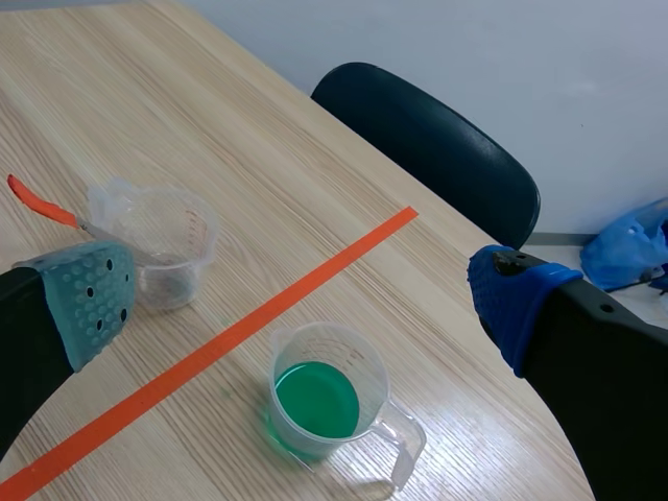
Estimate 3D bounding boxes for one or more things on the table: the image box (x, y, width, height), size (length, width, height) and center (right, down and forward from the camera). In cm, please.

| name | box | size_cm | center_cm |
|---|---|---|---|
| clear plastic measuring cup | [269, 323, 157, 167] | [15.5, 8.9, 8.3] | [1.7, 12.9, 33.8] |
| clear plastic measuring cup | [88, 178, 130, 131] | [11.1, 8.9, 8.4] | [-16.9, 0.3, 37.9] |

